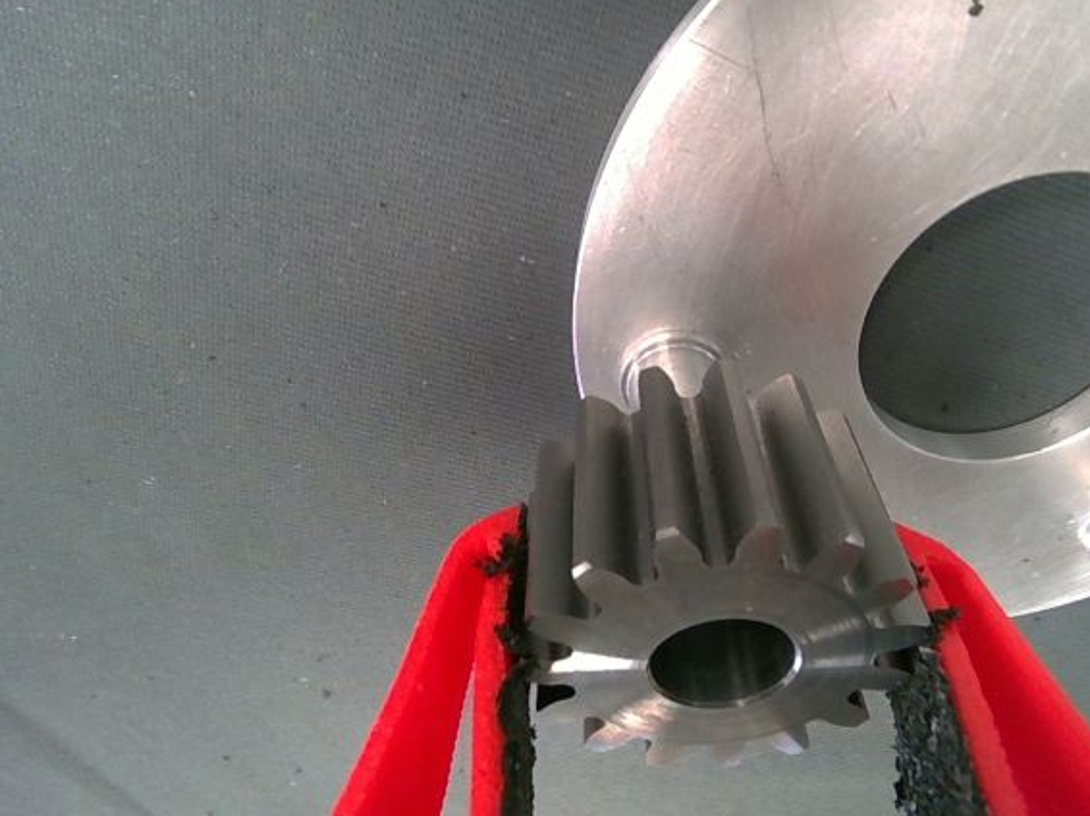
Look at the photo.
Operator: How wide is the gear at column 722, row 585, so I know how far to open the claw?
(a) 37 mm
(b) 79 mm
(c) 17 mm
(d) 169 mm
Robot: a
